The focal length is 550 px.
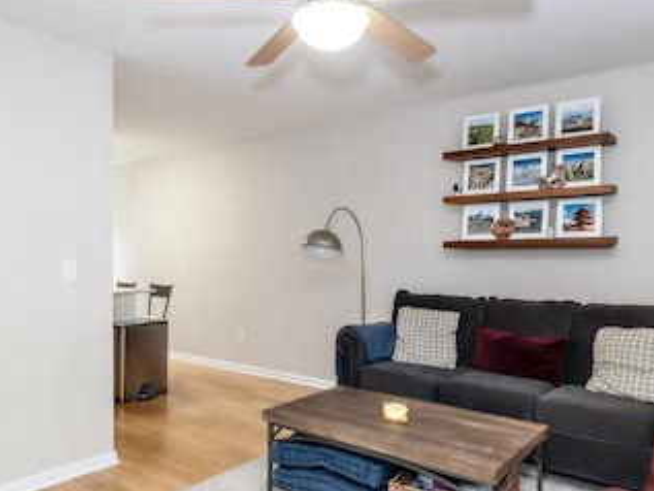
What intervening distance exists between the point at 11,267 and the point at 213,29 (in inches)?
63.7

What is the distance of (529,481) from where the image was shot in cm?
286

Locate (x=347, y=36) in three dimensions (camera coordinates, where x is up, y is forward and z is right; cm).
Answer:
(70, 189, 7)

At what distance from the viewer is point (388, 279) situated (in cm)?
463

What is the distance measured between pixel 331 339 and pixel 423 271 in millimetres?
1103

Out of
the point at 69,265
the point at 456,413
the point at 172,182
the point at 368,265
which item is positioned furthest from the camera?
the point at 172,182

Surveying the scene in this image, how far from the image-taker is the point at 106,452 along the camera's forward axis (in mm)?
3161

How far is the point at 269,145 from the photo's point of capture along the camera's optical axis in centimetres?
541

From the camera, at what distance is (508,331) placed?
3.63 metres

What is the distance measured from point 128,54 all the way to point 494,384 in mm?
2858

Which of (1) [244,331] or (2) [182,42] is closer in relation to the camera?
(2) [182,42]

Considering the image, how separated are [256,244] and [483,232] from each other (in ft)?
7.71

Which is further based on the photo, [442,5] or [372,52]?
[372,52]

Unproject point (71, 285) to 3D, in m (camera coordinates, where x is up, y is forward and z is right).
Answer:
(-0.23, 3.07, -1.44)

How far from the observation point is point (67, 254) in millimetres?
3053

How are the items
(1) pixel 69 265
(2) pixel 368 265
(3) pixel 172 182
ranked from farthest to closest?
(3) pixel 172 182 > (2) pixel 368 265 > (1) pixel 69 265

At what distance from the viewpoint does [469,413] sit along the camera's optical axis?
2560 mm

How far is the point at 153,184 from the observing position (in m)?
6.49

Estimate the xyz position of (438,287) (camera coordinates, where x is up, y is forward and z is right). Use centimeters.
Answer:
(-34, 433, 88)

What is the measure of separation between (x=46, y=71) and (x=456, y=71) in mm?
2411

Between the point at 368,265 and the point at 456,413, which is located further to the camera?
the point at 368,265

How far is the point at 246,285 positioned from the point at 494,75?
310 cm

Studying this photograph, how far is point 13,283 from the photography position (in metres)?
2.83
